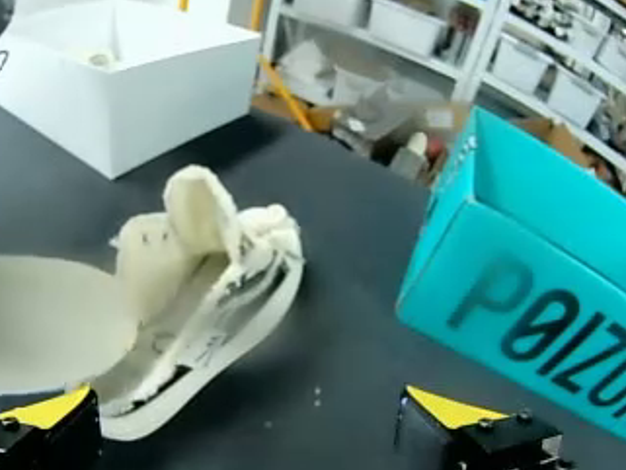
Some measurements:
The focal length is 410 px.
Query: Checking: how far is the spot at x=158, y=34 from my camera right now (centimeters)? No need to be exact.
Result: 67 cm
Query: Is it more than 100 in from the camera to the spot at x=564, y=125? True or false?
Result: false
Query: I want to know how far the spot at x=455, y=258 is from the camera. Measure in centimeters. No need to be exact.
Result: 35 cm
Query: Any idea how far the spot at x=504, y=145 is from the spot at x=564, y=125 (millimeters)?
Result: 1424 mm
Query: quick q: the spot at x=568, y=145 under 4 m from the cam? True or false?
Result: true
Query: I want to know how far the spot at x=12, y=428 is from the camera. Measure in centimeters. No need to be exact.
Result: 6 cm
